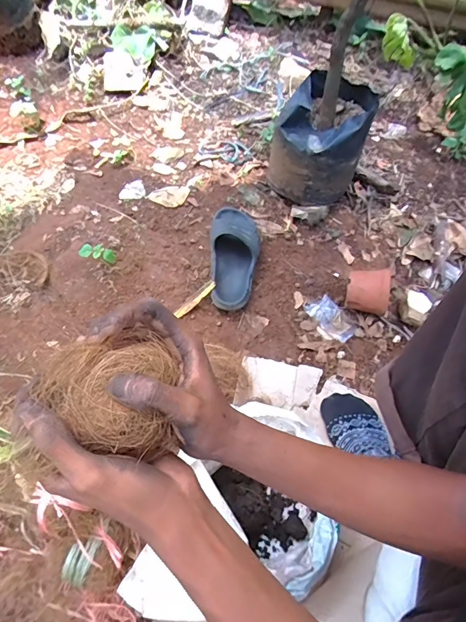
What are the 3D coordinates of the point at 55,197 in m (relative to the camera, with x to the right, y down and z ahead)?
(-0.483, -0.309, 1.049)

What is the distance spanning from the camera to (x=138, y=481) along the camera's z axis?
24.5 centimetres

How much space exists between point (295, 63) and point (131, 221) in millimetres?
954

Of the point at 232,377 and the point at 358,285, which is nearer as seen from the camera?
the point at 232,377

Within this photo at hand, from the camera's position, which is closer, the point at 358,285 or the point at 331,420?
the point at 331,420

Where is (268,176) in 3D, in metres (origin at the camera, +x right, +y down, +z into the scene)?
(0.103, -0.388, 1.109)

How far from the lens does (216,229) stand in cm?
92.1

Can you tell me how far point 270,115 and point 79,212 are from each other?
71.9cm

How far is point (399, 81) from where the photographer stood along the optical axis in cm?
156.2

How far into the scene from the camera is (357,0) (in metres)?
0.737

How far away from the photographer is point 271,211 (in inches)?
41.38

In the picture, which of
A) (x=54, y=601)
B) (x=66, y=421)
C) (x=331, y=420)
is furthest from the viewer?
(x=331, y=420)

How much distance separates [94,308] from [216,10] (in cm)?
123.4

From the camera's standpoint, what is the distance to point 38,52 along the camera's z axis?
4.564 ft

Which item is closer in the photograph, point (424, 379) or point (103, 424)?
point (103, 424)

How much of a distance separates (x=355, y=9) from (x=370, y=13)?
3.429 feet

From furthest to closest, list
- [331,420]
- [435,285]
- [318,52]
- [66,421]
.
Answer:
[318,52]
[435,285]
[331,420]
[66,421]

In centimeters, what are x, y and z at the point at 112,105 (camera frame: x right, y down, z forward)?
(-39.4, -67.2, 125.9)

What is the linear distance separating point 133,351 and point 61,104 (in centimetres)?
134.3

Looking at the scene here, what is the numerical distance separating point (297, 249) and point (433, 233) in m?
0.387

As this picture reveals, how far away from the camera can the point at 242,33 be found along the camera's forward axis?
149.7cm

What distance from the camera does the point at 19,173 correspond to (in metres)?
1.085

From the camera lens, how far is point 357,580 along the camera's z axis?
1.785 ft
